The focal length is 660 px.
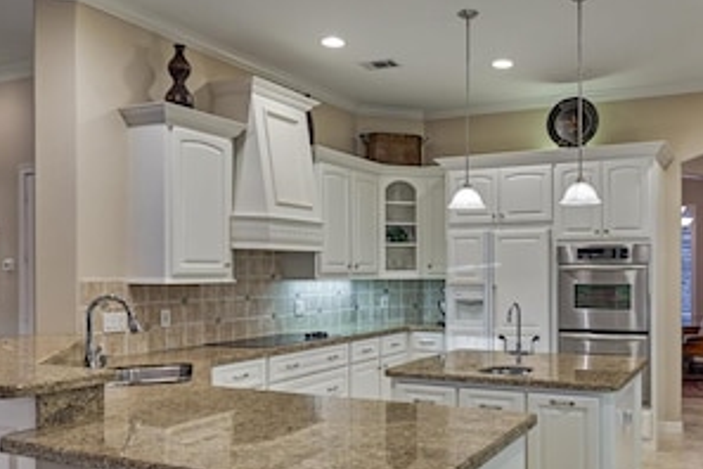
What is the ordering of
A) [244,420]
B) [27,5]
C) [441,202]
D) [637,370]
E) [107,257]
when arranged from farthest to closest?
[441,202] > [27,5] > [107,257] > [637,370] > [244,420]

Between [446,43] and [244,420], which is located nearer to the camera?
[244,420]

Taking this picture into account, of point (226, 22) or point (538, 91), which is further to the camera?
point (538, 91)

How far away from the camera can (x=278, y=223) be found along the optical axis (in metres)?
4.67

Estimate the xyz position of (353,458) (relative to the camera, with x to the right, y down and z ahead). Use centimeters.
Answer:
(1, 56, 165)

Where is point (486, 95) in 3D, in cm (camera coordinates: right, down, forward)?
(123, -123, 585)

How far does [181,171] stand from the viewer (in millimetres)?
4157

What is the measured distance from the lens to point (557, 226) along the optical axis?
5123 mm

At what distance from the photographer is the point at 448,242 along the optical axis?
18.3 ft

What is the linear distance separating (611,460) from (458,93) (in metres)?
3.72

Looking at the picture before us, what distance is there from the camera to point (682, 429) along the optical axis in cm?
515

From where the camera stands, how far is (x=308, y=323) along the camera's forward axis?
18.6ft

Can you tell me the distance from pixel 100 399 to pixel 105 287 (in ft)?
6.03

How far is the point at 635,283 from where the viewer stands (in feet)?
15.7

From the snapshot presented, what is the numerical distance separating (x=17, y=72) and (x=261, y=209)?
3152mm

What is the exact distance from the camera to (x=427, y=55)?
4872 mm

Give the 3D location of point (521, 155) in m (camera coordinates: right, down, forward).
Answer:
(1.40, -0.64, 5.24)

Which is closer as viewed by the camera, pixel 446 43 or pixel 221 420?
pixel 221 420

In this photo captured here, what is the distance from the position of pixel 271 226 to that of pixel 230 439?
2.80 m

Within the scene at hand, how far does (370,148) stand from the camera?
6.19 metres

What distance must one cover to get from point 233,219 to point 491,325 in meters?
2.23

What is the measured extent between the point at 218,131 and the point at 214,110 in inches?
14.8

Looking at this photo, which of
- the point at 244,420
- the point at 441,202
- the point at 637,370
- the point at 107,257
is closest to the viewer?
the point at 244,420
